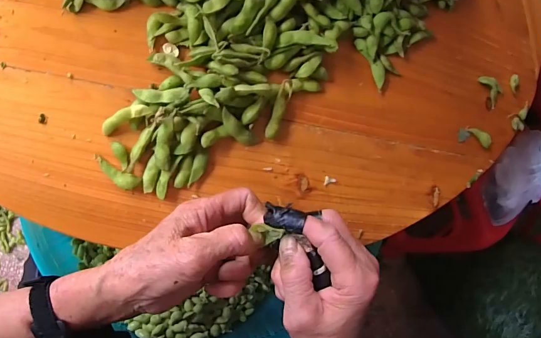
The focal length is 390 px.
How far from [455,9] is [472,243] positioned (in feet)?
2.07

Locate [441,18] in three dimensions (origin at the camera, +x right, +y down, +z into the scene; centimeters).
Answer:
(22.3, -16.9, 41.9)

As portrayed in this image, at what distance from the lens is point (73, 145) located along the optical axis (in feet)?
0.96

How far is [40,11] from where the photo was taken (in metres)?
0.29

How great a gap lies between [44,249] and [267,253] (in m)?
0.23

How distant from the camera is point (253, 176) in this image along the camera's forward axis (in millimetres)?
339

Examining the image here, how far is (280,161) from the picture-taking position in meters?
0.35

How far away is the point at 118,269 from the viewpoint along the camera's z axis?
9.64 inches

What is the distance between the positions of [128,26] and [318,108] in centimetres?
19.4

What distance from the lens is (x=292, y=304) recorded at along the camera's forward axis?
258 millimetres

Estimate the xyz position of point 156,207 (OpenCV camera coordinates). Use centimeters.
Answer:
(-9.5, 3.4, 31.4)

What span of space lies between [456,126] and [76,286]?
41.3 centimetres

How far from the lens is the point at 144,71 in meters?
0.32

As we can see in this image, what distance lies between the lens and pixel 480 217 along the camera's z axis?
81.5 centimetres

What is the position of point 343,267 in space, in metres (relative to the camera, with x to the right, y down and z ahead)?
(0.053, 0.068, 0.256)

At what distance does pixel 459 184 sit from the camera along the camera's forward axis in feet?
1.34

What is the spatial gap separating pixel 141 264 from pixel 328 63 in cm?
24.5

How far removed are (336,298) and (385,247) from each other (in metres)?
1.00
